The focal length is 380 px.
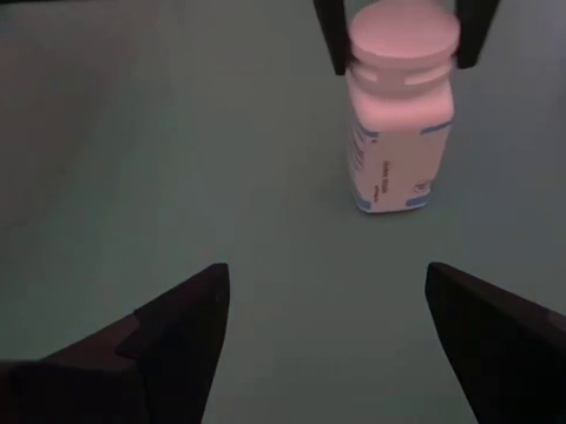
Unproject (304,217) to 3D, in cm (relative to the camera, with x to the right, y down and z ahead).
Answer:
(1.2, 0.3, 20.3)

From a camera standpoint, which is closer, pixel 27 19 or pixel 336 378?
pixel 336 378

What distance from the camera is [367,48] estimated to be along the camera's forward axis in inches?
5.22

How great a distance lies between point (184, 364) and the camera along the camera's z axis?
0.076m

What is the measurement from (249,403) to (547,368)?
122 millimetres

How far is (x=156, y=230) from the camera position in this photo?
0.700ft

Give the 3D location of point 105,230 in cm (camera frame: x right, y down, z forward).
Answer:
(-10.1, 1.0, 21.9)

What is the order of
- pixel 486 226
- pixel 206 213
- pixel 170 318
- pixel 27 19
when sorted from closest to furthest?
pixel 170 318 < pixel 486 226 < pixel 206 213 < pixel 27 19

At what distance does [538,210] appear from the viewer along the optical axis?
0.184m

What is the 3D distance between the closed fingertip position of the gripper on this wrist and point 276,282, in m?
0.078

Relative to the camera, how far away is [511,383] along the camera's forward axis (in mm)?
70

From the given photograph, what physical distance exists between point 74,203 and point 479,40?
0.228 meters

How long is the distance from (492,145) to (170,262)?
18.8cm

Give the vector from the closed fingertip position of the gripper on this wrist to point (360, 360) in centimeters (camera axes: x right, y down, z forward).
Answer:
(1.9, 4.2, 4.8)

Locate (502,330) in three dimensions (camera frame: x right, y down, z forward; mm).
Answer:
(42, 23, 71)

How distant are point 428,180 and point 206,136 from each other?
14.4cm

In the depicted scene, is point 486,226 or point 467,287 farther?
point 486,226

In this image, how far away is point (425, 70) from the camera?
134 mm

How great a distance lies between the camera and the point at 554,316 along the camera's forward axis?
7.0 cm

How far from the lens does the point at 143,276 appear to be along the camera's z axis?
19.7cm

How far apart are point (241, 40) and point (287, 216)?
18.2 centimetres

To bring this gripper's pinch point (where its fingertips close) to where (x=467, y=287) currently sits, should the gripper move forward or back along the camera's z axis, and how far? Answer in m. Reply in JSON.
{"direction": "back", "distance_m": 0.024}

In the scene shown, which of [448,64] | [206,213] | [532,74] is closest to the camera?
[448,64]

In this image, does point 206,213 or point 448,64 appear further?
point 206,213

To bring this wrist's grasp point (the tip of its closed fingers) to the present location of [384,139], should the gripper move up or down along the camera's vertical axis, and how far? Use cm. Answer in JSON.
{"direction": "up", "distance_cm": 4.9}

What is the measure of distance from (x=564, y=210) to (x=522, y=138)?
0.051 metres

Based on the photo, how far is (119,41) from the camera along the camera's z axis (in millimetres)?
341
